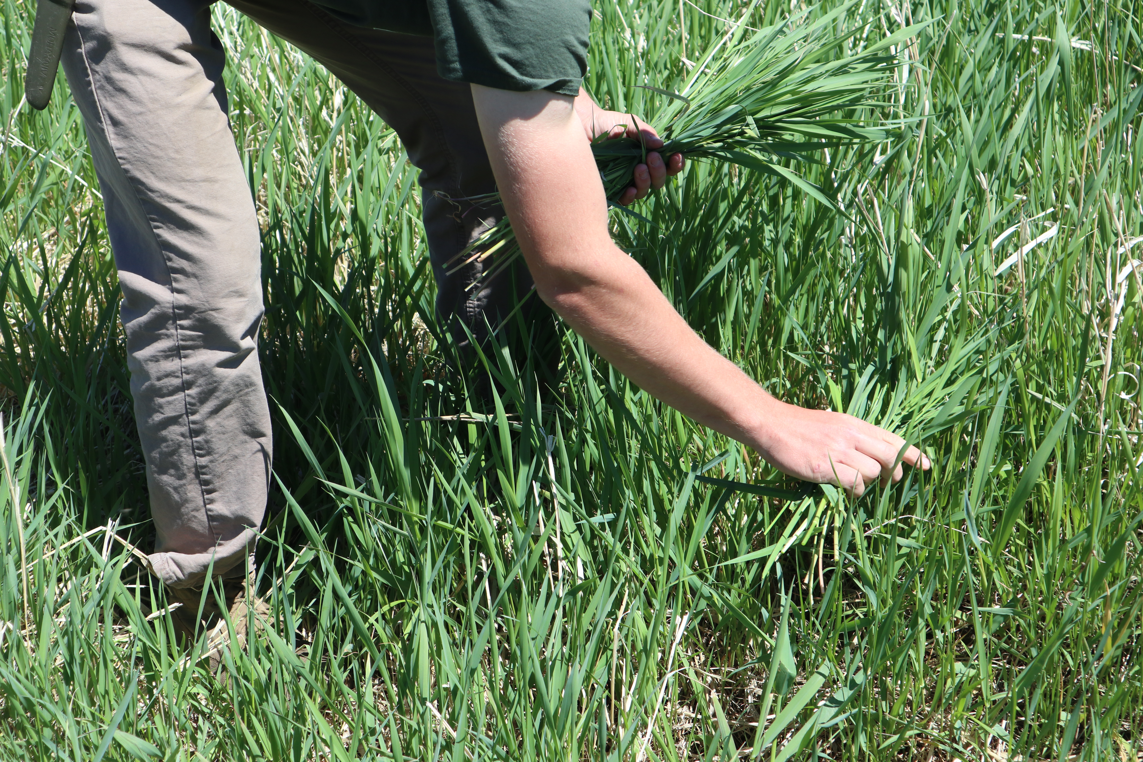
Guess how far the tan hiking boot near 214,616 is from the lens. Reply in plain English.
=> 1.56 m, roughly.
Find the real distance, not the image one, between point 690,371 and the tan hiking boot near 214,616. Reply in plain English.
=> Approximately 0.71 m.
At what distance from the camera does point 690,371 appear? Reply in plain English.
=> Close to 1.23 m.
